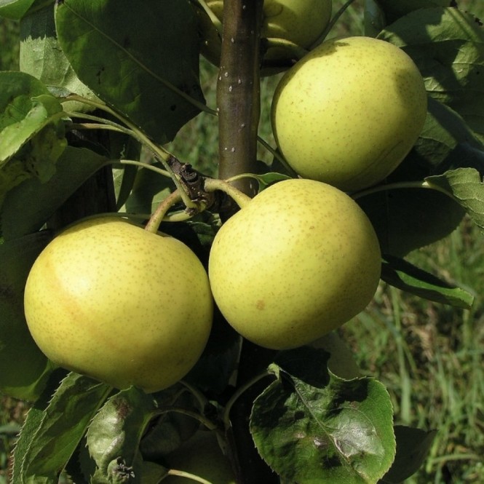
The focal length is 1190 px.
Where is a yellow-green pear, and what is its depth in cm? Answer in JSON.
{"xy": [120, 304], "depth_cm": 43.4}
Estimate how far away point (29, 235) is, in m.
0.47
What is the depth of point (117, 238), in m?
0.45
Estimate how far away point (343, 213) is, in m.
0.44
